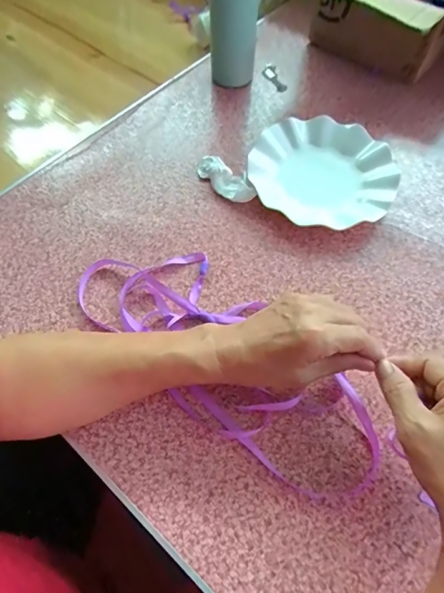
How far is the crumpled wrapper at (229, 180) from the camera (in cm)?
47.0
